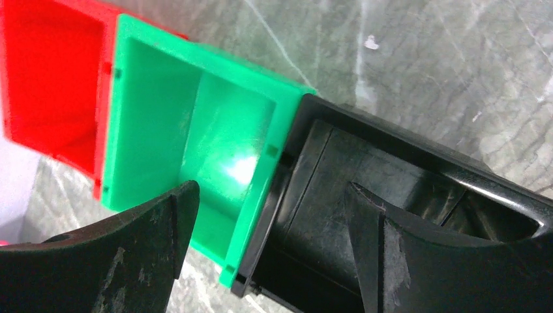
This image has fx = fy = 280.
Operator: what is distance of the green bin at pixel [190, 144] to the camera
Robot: 0.267 metres.
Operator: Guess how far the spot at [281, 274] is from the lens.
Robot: 0.238 metres.
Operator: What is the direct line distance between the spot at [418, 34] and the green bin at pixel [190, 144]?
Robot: 0.206 metres.
